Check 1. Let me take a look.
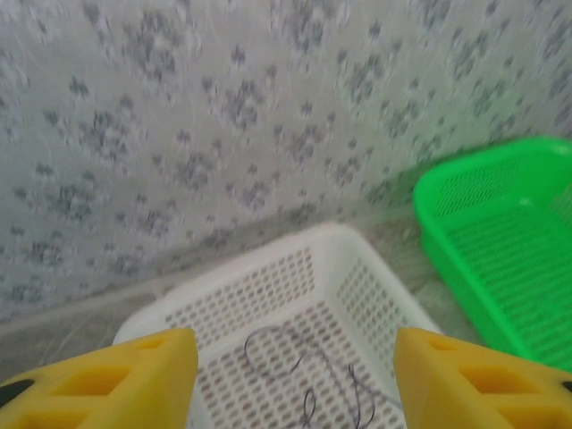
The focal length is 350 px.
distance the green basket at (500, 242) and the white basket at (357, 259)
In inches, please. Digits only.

10

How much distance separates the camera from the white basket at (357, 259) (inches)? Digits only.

15

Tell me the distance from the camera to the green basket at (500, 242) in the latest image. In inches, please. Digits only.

19

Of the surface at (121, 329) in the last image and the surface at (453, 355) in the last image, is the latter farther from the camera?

no

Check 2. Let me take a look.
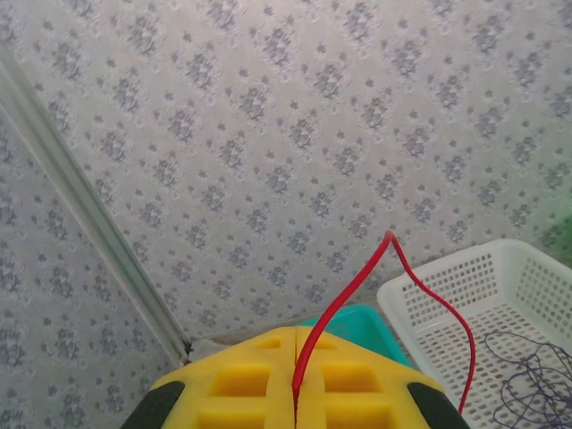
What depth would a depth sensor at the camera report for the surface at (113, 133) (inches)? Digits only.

21

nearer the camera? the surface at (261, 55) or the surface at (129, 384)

surface at (261, 55)

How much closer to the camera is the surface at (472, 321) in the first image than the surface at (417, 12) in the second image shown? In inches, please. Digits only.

3

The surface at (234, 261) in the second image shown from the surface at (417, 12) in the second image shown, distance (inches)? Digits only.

20

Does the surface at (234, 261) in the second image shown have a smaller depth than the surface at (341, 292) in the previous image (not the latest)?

no

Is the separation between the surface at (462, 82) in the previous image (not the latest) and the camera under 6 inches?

no

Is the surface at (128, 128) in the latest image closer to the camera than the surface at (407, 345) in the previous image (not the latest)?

no

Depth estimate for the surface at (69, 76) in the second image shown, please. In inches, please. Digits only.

20

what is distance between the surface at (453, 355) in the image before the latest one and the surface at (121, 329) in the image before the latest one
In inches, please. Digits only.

13

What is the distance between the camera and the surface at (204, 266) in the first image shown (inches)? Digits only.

19

